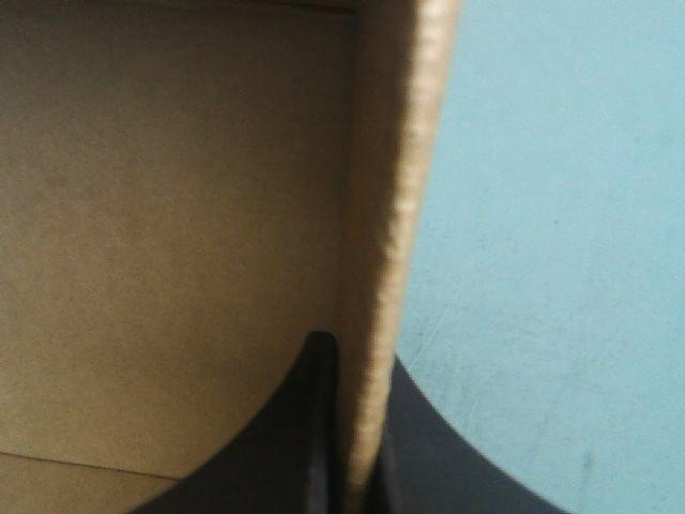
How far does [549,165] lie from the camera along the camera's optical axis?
35.6cm

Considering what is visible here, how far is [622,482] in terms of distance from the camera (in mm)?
307

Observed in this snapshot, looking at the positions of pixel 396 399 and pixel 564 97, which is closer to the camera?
pixel 396 399

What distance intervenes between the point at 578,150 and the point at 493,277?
0.11 metres

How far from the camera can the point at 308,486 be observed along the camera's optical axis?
64mm

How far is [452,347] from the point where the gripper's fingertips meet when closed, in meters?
0.21

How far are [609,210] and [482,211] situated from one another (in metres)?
0.08

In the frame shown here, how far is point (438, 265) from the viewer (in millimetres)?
334

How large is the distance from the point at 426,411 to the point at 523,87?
0.33 metres

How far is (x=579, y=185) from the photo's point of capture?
0.35 meters

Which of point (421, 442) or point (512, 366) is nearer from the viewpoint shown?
point (421, 442)

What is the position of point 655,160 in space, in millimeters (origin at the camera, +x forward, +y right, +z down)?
(360, 212, -49)

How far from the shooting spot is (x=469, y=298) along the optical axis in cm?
33.0

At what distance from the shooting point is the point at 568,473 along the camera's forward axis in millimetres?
307

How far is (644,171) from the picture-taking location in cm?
35.8

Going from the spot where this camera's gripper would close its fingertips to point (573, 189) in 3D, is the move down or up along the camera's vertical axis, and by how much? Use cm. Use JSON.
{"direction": "up", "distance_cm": 6.1}

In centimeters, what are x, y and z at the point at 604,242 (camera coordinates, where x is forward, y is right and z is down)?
(34.4, 16.9, 0.7)

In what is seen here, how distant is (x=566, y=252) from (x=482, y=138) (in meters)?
0.09

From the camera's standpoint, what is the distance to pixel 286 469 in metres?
0.07

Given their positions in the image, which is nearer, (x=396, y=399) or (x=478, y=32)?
(x=396, y=399)

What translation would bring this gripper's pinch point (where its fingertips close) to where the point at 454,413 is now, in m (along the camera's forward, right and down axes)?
(0.190, 0.065, 0.075)

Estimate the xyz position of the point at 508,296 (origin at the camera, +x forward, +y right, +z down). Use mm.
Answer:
(331, 105, 40)

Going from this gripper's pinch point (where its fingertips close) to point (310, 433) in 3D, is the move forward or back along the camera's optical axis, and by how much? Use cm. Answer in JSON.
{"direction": "back", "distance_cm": 4.4}

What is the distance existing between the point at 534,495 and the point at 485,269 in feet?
0.92
